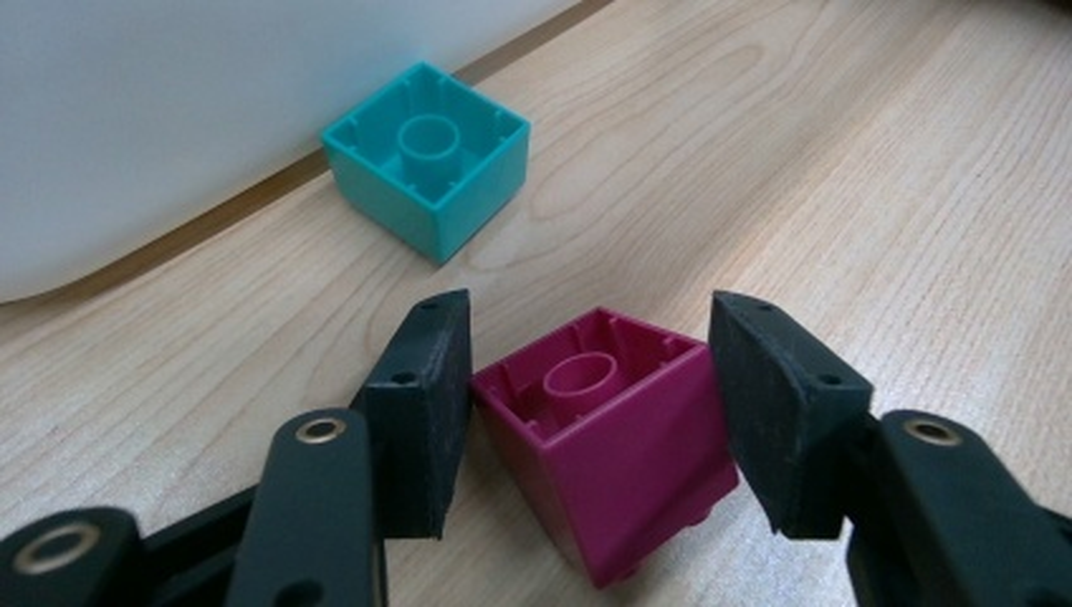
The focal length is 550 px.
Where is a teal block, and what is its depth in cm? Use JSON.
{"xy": [426, 158], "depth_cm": 11.4}
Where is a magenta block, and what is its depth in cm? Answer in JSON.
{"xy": [608, 443], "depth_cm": 7.2}
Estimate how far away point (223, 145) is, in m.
0.108
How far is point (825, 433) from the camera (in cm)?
6.5
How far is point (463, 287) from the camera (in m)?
0.125
